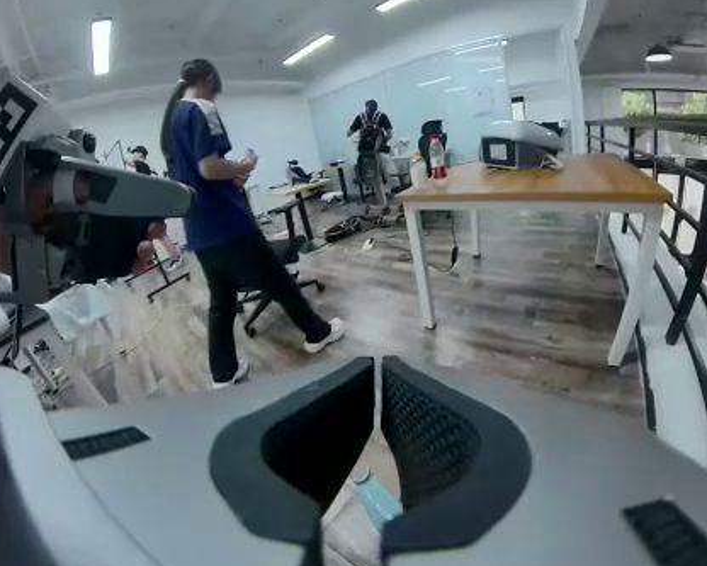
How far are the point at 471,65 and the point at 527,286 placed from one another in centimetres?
375.9

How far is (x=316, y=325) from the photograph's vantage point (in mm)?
1429

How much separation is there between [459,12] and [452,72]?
0.991m

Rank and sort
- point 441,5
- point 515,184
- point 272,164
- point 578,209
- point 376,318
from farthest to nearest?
1. point 272,164
2. point 441,5
3. point 376,318
4. point 515,184
5. point 578,209

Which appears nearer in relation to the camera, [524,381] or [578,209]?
[578,209]

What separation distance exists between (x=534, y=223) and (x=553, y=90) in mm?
4680

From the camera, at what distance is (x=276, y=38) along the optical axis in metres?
3.607

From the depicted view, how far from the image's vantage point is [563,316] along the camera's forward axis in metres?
1.144

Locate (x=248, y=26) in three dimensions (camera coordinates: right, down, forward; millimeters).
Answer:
(-2022, -4397, 3026)

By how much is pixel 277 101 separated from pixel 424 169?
229.43 inches

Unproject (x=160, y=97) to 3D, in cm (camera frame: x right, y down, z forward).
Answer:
(-373.8, -322.2, 342.7)

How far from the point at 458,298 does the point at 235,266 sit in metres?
1.283

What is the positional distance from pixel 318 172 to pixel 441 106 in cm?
337.3

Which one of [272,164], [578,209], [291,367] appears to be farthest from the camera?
[272,164]

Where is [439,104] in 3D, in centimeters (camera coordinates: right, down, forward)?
(144.0, -299.9, 352.1)

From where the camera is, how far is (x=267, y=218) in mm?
5183

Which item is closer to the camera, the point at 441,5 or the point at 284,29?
the point at 441,5

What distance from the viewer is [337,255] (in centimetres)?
262.9

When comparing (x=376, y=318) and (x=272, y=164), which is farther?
(x=272, y=164)

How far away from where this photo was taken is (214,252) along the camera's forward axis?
3.434 ft

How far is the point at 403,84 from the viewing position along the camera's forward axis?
3685 millimetres

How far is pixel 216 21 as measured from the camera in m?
2.647

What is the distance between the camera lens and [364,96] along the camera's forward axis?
14.081ft
